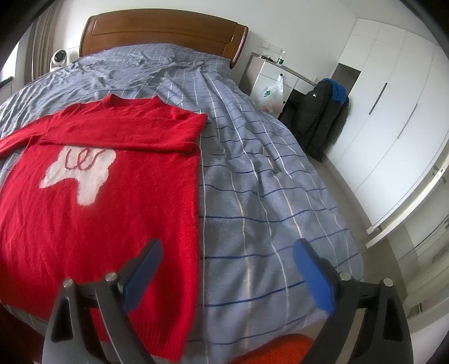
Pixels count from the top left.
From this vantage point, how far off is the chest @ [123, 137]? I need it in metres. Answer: About 0.247 m.
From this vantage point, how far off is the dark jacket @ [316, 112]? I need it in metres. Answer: About 1.448 m.
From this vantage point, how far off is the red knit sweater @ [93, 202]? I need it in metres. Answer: About 0.154 m.
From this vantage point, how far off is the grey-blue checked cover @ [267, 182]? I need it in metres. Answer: About 0.294 m.
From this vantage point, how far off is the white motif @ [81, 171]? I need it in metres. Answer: About 0.173 m.
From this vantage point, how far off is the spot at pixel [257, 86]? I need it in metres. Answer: About 1.402 m.
